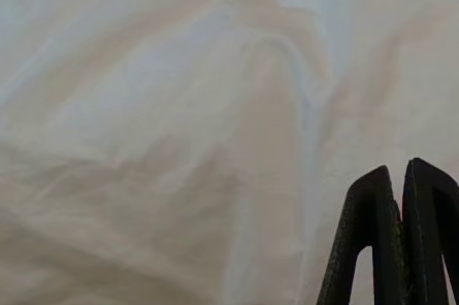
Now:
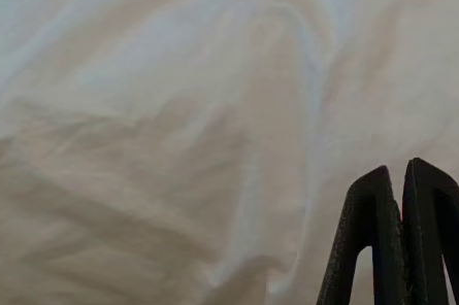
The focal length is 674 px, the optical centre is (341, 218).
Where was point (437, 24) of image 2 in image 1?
[440, 55]
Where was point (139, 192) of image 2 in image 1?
[126, 238]
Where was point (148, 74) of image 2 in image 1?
[132, 113]
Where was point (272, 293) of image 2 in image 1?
out of view
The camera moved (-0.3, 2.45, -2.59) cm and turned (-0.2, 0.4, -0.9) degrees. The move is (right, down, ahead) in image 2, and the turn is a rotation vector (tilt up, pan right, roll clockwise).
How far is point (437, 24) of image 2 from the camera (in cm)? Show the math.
Same point in image 1: (440, 55)
Lens distortion: small
Without the rotation = (440, 55) rotated by (0.2, -0.4, 0.9) degrees = (438, 54)
Shift in y = 54 - 24 = 30 px
Pixels from centre = 54 - 218 = -164 px
Depth = (focal length * move down - pixels from centre * move ahead) / shift = (674 * 2.45 - (-164) * (-2.59)) / 30 = (1651.3 - 424.76) / 30 = 1226.54 / 30 = 40.9 cm
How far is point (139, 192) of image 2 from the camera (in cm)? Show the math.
Same point in image 1: (126, 238)
Lens distortion: small
Without the rotation = (126, 238) rotated by (0.2, -0.4, 0.9) degrees = (121, 232)
Shift in y = 232 - 192 = 40 px
Pixels from centre = 232 - 218 = 14 px
Depth = (focal length * move down - pixels from centre * move ahead) / shift = (674 * 2.45 - 14 * (-2.59)) / 40 = (1651.3 - (-36.26)) / 40 = 1687.56 / 40 = 42.2 cm
